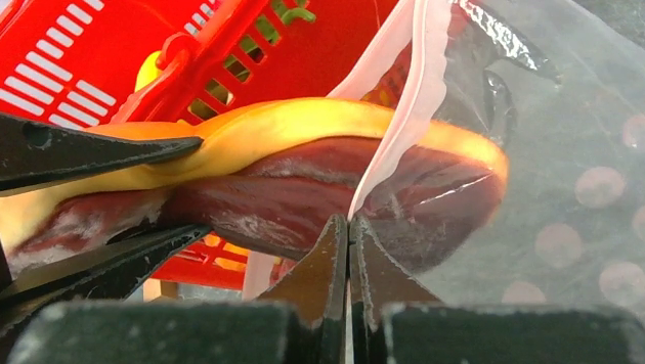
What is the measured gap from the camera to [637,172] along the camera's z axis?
0.310 meters

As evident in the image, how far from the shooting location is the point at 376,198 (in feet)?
0.552

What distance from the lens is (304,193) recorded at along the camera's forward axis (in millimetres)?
182

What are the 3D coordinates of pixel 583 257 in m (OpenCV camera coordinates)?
(0.190, 0.055, 0.310)

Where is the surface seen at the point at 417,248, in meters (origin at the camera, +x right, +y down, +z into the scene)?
(0.038, 0.027, 0.174)

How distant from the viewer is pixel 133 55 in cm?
50.5

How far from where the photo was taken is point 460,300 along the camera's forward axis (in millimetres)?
342

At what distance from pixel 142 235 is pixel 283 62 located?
157mm

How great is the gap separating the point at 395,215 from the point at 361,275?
3.18 inches

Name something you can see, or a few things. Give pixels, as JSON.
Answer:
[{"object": "pink zipper", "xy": [414, 80]}, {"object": "clear dotted zip-top bag", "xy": [639, 213]}]

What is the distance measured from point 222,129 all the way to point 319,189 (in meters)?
0.050

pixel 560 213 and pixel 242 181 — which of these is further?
pixel 560 213

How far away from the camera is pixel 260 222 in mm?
184

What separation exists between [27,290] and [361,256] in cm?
10.7

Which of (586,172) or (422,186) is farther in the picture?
(586,172)

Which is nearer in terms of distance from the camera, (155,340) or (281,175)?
(155,340)

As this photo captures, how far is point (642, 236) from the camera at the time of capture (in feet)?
0.968

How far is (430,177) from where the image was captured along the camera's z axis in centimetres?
17.4
